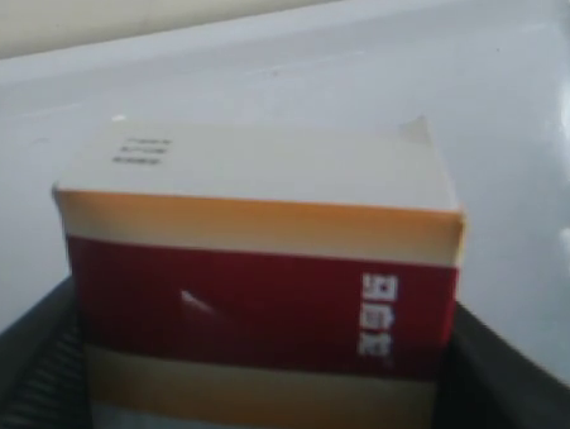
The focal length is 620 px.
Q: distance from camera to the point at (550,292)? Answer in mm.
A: roughly 224 mm
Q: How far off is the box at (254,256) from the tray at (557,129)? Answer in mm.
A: roughly 166 mm
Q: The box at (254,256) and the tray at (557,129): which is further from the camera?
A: the tray
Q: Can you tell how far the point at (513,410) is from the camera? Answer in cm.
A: roughly 7.8 cm
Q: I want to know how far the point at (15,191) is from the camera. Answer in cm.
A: roughly 18.0 cm
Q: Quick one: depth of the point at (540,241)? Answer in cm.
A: roughly 22.0 cm
